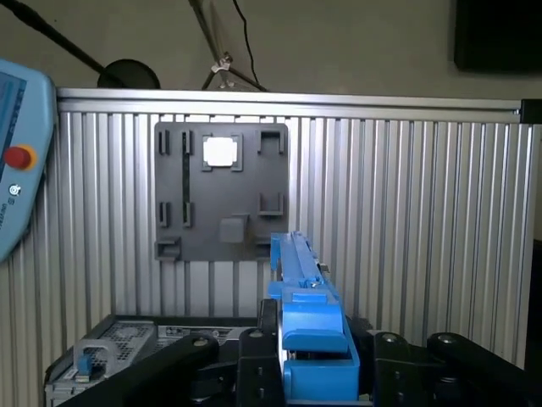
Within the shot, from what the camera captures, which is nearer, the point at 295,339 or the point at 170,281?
the point at 295,339

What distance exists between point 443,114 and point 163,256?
49.3cm

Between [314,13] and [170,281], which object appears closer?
[170,281]

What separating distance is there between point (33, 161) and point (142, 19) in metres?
1.070

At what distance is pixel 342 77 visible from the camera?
1348mm

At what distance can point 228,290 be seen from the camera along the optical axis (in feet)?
1.756

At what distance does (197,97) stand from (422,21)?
1.274m

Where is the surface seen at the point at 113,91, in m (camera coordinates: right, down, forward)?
(-0.242, -0.179, 0.514)

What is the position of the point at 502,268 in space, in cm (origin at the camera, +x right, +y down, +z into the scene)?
(38.6, 10.0, 55.3)

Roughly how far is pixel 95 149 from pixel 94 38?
3.412 ft

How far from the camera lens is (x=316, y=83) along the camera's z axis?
1.343 metres

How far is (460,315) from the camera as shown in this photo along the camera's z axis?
556 millimetres

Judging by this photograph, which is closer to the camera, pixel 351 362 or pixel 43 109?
pixel 351 362

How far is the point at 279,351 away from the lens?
11.4cm

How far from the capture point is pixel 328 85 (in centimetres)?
134.5

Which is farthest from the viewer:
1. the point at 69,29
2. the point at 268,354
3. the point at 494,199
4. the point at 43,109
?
the point at 69,29

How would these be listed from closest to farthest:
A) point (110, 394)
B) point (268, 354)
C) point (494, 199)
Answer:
point (110, 394), point (268, 354), point (494, 199)

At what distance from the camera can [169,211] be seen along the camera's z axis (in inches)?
20.19

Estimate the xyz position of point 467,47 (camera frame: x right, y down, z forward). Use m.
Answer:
(0.779, -0.639, 1.316)

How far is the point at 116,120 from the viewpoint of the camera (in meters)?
0.525

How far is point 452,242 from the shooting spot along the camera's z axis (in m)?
0.549

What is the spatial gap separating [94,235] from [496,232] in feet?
2.128

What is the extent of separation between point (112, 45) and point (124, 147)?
101.6 centimetres
